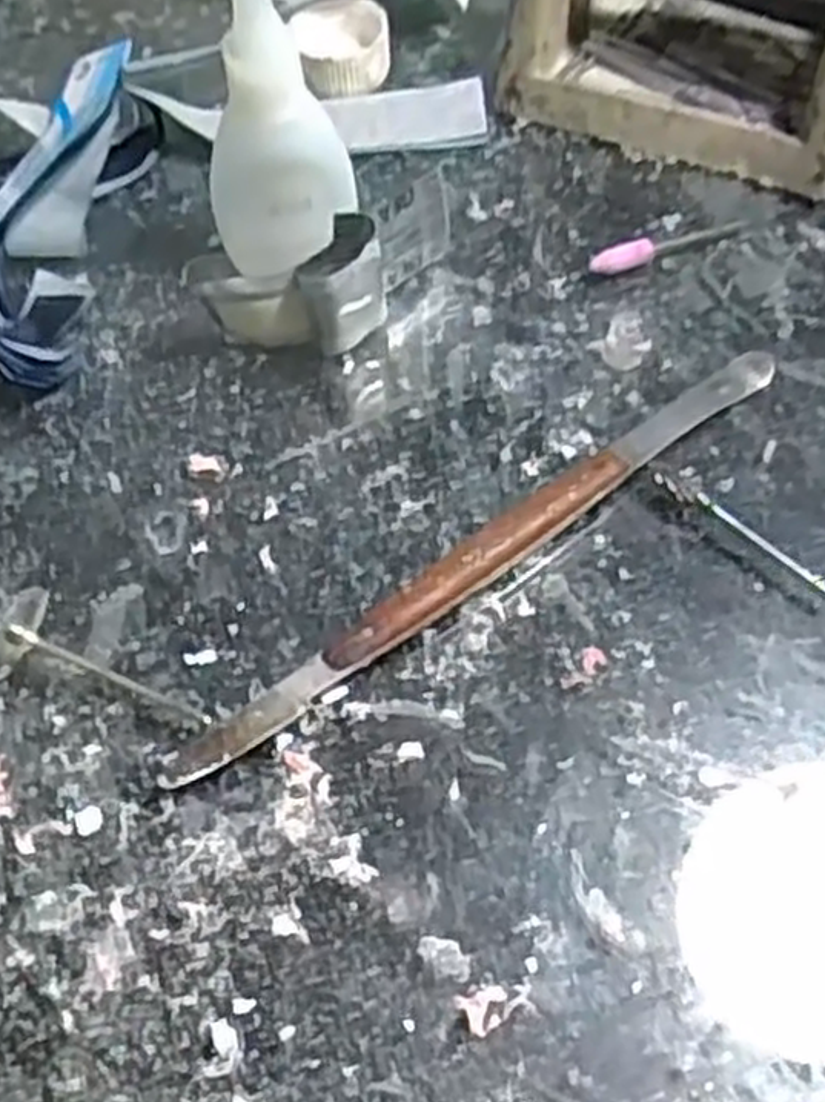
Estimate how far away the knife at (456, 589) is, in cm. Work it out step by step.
Edges: (161, 787), (767, 352)
Real span across the line of sight ≈ 16.9 cm
Span in the image = sqrt((767 - 161)^2 + (787 - 352)^2) = 746 px
Focal length ≈ 1140 px
Distance = focal length * real span / span in the image = 1140 * 16.9 / 746 = 25.8 cm
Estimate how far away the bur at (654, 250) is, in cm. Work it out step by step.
Edges: (588, 268), (746, 221)
Real span across the line of sight ≈ 4.4 cm
Span in the image = sqrt((746 - 588)^2 + (268 - 221)^2) = 165 px
Distance = focal length * real span / span in the image = 1140 * 4.4 / 165 = 30.4 cm
